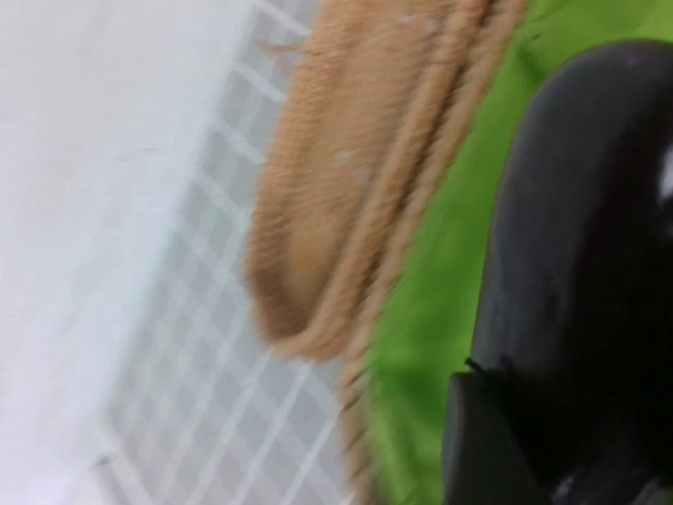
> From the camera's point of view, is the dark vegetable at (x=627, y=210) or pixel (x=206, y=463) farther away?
Pixel (x=206, y=463).
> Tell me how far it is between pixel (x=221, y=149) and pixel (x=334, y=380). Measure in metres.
0.229 m.
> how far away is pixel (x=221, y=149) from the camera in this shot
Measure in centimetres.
54.7 cm.
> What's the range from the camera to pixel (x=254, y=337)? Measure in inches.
20.1 in.
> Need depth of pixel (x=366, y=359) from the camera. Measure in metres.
0.254 m.
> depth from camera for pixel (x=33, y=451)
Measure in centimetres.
69.5 cm.
